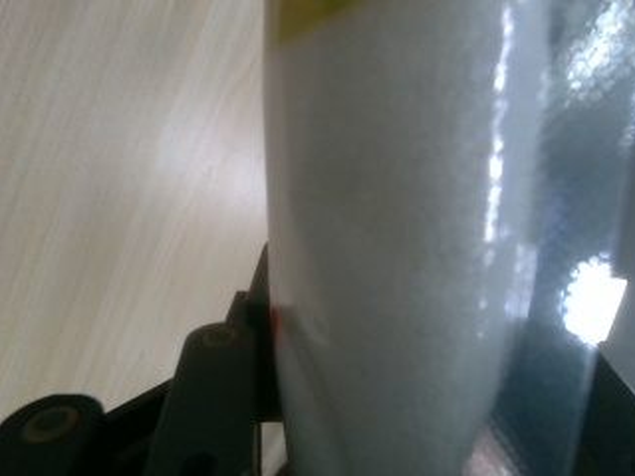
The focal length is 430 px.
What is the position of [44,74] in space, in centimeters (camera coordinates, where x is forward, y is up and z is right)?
(18.0, 6.8, -11.4)

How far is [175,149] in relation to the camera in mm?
284

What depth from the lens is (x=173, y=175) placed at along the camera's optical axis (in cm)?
29.1

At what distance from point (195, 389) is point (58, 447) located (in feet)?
0.06

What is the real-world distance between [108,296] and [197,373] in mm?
234

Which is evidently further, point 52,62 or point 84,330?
point 84,330

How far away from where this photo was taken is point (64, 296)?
23.6 cm

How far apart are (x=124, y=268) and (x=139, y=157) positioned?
0.07 metres

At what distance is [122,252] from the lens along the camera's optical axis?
27.0 centimetres

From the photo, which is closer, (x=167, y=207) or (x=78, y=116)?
(x=78, y=116)

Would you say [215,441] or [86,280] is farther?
[86,280]

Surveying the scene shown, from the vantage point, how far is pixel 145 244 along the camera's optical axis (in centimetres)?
28.7

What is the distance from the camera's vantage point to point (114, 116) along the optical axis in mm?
225

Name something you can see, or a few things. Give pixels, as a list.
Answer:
- bag (397, 246)

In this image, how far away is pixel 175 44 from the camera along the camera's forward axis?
9.87 inches

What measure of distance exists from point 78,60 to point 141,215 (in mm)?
104

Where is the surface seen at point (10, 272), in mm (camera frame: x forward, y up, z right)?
(198, -16, -141)

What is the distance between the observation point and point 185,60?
264mm
